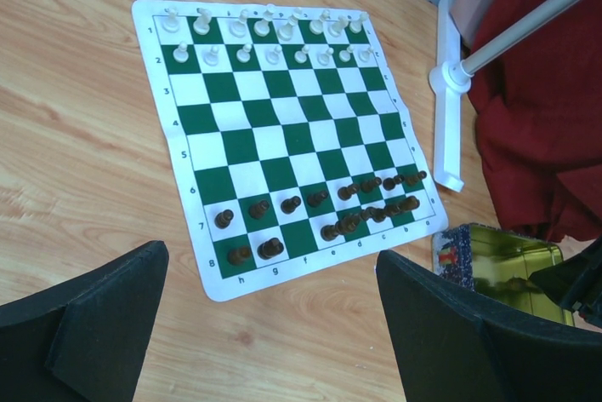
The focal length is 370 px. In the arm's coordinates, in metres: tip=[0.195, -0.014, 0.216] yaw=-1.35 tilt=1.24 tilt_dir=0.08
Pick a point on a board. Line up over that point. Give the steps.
Board: pixel (284, 129)
Going straight down, the gripper lands at: (186, 299)
Gap right in the image ≈ 0.092 m
Gap up in the image ≈ 0.194 m
Image right, in the arm's axes = (cos(yaw), sin(yaw)) = (cos(-1.35), sin(-1.35)) = (0.219, -0.976)
Image up, in the arm's axes = (-sin(yaw), cos(yaw)) = (0.976, 0.219)
Move = gap right · image right + gap up · image up = 0.092 · (0.219, -0.976) + 0.194 · (0.976, 0.219) = (0.209, -0.047) m
Target = tip + move = (0.195, -0.014) + (0.209, -0.047) = (0.404, -0.061) m
Distance to move = √(0.209² + (-0.047)²) = 0.214 m
Lined up already (within 0.02 m)? 0.214 ≥ 0.02, so no
